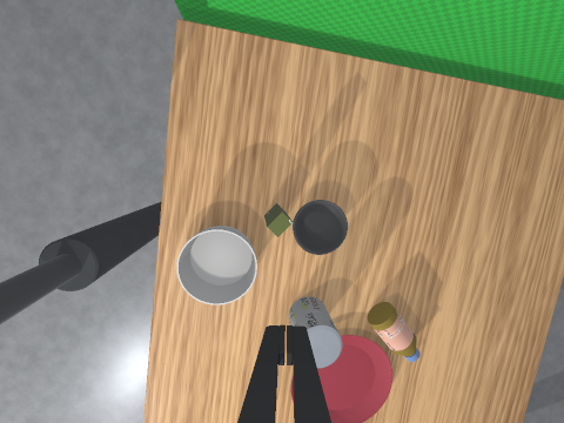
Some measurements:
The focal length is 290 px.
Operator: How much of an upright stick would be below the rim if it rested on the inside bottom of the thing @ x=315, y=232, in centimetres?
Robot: about 4.5 centimetres
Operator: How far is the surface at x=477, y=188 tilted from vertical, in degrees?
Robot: about 90°
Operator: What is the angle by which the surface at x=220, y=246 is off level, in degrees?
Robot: about 0°
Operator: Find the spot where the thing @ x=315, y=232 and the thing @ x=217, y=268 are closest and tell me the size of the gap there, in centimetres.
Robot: about 7.1 centimetres
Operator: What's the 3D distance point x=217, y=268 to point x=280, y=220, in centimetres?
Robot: about 17.5 centimetres
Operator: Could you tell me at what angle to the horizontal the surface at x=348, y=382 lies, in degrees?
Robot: about 0°
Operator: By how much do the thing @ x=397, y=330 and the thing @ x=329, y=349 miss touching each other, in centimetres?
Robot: about 7.6 centimetres
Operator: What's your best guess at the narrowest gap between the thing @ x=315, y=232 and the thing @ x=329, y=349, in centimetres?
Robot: about 9.6 centimetres
